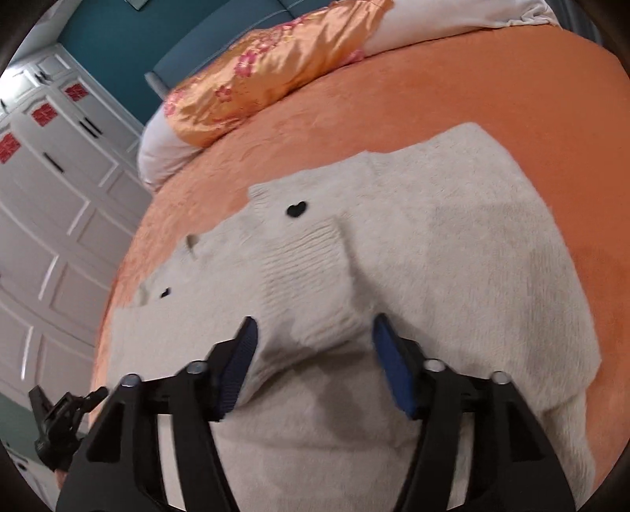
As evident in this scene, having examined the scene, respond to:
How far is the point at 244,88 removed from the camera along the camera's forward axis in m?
0.512

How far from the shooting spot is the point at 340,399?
10.9 cm

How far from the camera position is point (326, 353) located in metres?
0.128

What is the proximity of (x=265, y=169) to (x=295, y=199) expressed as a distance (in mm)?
135

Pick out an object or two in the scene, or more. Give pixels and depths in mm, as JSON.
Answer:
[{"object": "ribbed sleeve cuff", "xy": [312, 268], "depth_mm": 148}, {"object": "small cream knitted cardigan", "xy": [453, 243], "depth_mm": 118}, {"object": "gold flowered pillow", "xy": [271, 71], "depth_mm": 470}]

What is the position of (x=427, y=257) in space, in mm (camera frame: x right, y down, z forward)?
(62, 1, 123)

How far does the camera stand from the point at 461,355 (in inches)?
3.51

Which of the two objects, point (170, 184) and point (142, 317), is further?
point (170, 184)

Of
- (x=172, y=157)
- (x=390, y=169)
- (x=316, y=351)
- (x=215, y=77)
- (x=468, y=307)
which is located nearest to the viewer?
(x=468, y=307)

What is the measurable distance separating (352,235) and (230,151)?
449mm

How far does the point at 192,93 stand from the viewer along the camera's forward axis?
53.0cm

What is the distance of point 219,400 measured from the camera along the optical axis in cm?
6.4

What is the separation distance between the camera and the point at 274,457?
10.6 centimetres

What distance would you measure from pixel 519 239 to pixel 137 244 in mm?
780

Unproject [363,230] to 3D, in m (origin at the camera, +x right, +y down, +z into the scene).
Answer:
(0.032, -0.017, 0.156)

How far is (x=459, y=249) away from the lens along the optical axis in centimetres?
11.5

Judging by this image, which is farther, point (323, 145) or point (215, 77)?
point (215, 77)

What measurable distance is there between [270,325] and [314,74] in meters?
0.594
